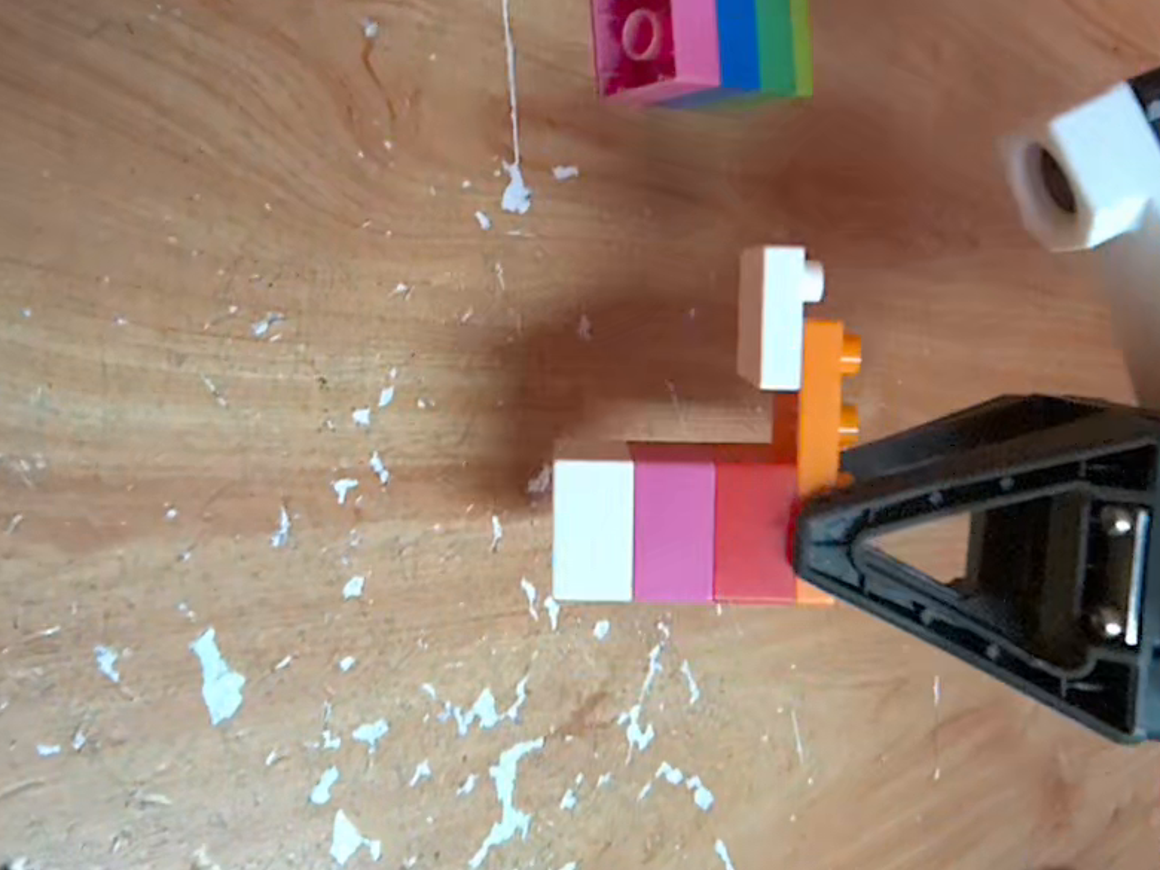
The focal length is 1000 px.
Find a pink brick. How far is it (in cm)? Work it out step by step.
Position in the image: (658, 23)
Edges: (594, 36), (719, 26)
Apparent size = √((719 − 594)² + (36 − 26)²) = 125 px
Actual size ≈ 3.8 cm
Distance = focal length × actual size ÷ apparent size = 1000 × 3.8 ÷ 125 = 30.4 cm
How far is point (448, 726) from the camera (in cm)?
26.2
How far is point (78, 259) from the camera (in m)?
0.202
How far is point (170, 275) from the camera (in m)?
0.214
